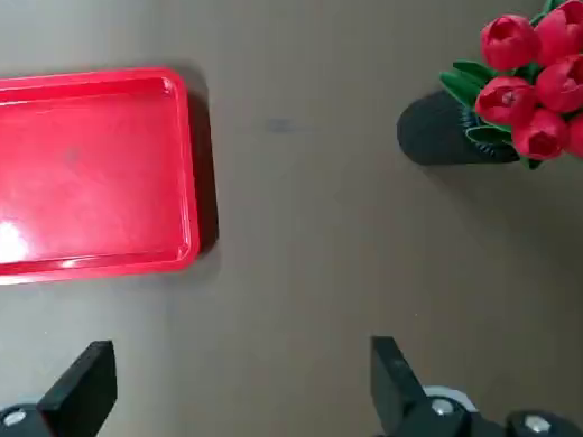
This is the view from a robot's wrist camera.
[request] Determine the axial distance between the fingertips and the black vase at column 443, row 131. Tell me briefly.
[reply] 0.311 m or so.
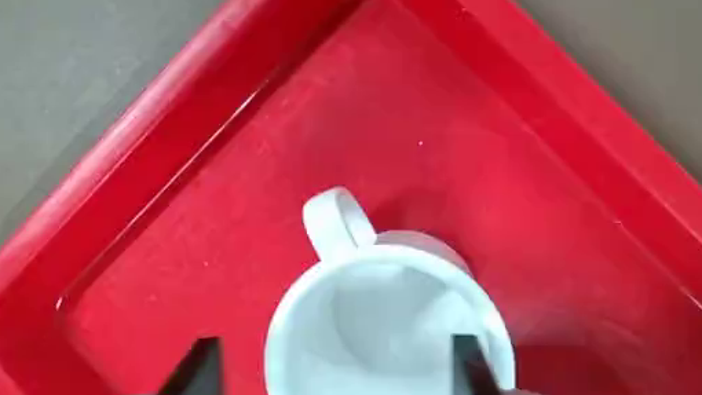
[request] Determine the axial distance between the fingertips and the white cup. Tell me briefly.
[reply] 0.042 m or so.
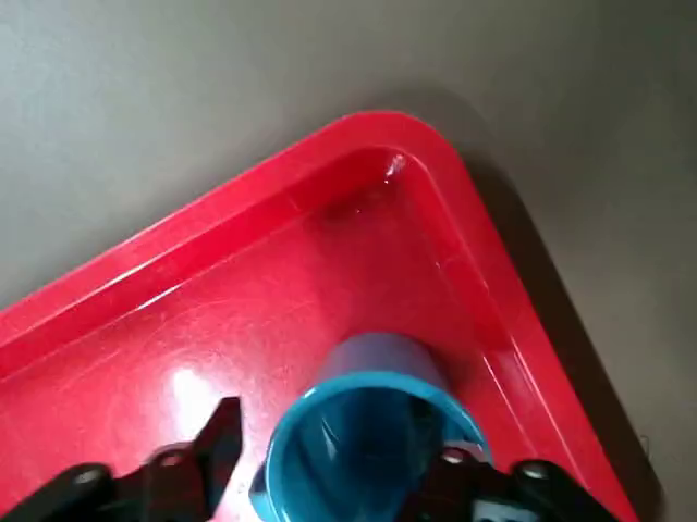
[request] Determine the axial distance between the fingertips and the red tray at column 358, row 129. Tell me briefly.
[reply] 0.021 m or so.
